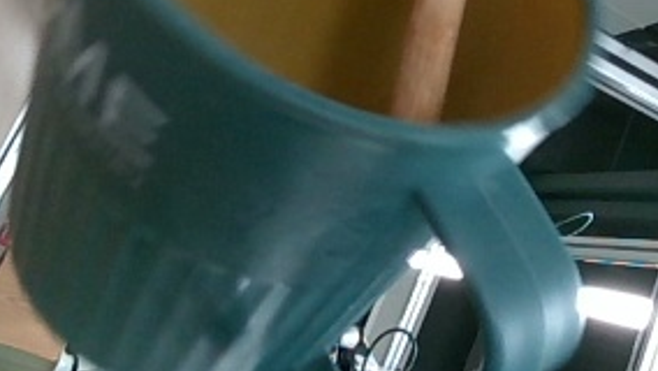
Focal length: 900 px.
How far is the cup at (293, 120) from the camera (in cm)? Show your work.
Real size ≈ 7.0 cm
Opposite edges: (38, 71), (515, 164)
Size in pixels = √((515 − 38)² + (164 − 71)²) = 486 px
Distance = focal length × real size / size in pixels = 900 × 7.0 / 486 = 13.0 cm
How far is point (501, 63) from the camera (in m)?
0.154
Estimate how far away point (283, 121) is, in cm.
11.1
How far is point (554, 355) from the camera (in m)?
0.121
